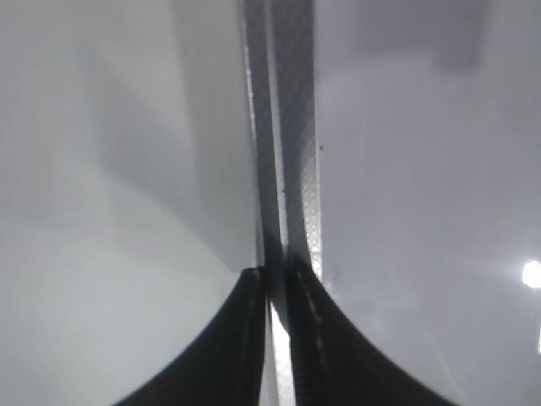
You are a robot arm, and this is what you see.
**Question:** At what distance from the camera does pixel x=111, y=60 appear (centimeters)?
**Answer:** Looks like 11.5 centimeters.

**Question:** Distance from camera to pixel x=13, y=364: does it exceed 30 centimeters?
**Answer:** Nope.

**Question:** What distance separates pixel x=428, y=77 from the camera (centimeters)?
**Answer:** Pixel x=428, y=77 sits about 12.4 centimeters away.

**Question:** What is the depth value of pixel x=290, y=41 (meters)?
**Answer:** Roughly 0.113 meters.

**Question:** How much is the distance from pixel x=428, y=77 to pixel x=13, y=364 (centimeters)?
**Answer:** Roughly 17.2 centimeters.

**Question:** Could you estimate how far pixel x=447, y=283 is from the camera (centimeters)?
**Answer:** It's 15.6 centimeters away.

